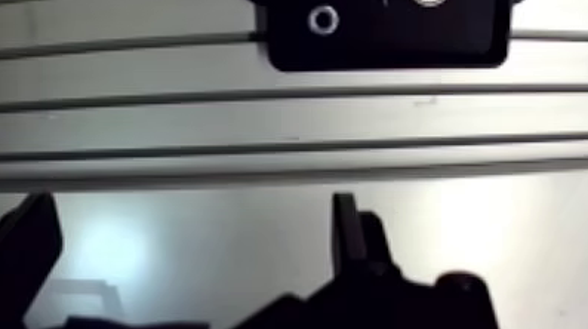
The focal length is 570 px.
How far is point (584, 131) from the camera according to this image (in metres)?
0.503

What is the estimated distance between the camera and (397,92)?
480mm

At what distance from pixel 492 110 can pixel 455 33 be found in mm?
84

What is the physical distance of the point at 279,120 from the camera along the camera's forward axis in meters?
0.485

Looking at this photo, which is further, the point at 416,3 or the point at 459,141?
the point at 459,141

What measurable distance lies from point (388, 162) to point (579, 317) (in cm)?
33.4

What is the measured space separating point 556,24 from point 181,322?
46.8cm

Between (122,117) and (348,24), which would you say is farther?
(122,117)

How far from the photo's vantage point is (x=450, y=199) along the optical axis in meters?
0.520

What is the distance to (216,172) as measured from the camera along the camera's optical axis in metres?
0.506

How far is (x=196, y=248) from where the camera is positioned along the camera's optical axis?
0.531 metres

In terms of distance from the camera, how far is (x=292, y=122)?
0.487m

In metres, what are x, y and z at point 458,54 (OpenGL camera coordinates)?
(0.139, 0.092, -0.460)

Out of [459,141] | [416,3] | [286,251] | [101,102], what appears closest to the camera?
[416,3]

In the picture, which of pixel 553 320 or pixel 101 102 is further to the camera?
pixel 553 320

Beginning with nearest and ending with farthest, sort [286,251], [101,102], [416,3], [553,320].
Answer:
[416,3], [101,102], [286,251], [553,320]

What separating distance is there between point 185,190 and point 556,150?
0.354 meters

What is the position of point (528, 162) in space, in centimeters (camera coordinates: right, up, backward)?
(22.6, 0.1, -51.6)

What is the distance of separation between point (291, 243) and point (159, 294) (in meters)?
0.146

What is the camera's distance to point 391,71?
0.469 metres

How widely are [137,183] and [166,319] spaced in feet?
0.525

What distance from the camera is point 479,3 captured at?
0.440m

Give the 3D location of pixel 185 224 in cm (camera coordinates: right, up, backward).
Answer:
(-10.0, -5.6, -51.7)
